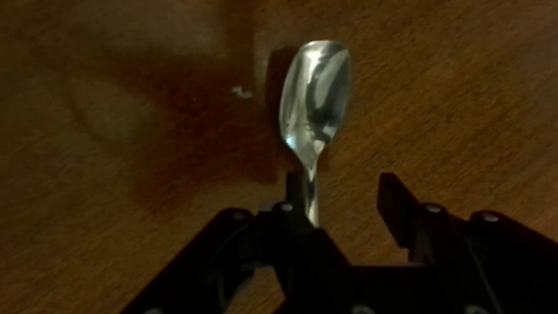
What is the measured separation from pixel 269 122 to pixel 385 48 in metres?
0.083

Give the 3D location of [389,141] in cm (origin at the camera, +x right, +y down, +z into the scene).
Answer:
(7.0, -1.0, 20.6)

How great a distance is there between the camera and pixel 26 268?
6.14 inches

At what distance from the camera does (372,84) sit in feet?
0.632

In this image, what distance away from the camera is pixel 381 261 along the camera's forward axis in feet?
0.745

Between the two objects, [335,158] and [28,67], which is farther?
[335,158]

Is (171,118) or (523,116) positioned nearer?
(171,118)

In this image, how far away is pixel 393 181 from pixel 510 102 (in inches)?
5.76

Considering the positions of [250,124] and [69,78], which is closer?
[69,78]

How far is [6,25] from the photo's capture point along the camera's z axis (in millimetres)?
133

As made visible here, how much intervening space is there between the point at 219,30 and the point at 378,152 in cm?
12.0

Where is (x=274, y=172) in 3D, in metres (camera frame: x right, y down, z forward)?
(-0.004, 0.008, 0.186)

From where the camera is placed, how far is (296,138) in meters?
0.178

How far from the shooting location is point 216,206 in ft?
0.587

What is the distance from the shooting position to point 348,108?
0.627 ft

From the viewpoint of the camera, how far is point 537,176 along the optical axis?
260 millimetres

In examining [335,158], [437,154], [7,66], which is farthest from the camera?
[437,154]

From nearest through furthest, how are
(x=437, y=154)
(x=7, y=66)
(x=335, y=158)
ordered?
(x=7, y=66) < (x=335, y=158) < (x=437, y=154)

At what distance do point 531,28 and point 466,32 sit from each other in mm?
58

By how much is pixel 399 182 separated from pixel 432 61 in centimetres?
9.7

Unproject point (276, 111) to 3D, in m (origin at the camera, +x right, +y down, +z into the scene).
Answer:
(-0.003, -0.026, 0.178)

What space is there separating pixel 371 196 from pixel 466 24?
12.6 centimetres

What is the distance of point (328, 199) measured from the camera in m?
0.201
